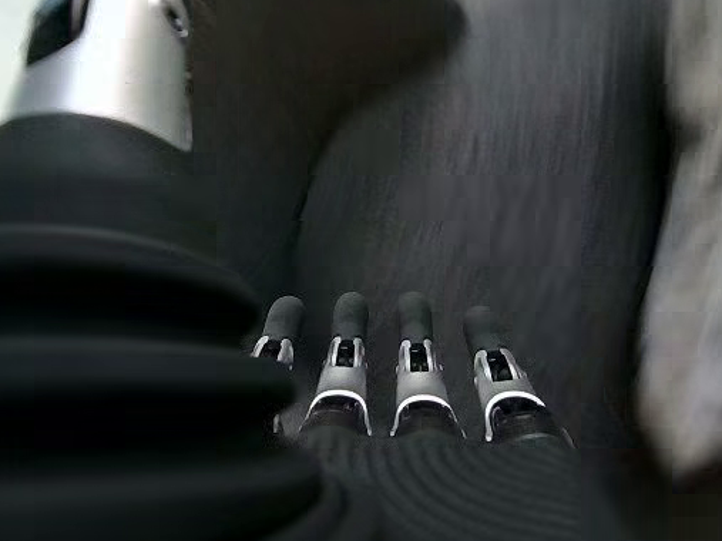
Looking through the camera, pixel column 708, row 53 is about 31.0 centimetres away.
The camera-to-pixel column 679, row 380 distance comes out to 28.9 centimetres.
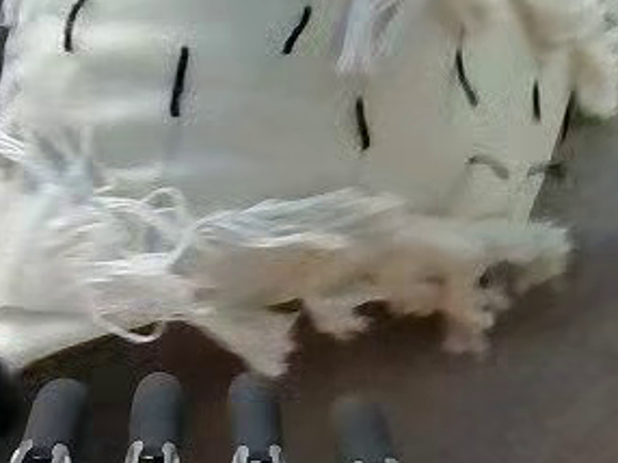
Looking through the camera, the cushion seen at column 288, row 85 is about 23.4 centimetres away.
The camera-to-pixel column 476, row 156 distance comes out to 31.3 centimetres.
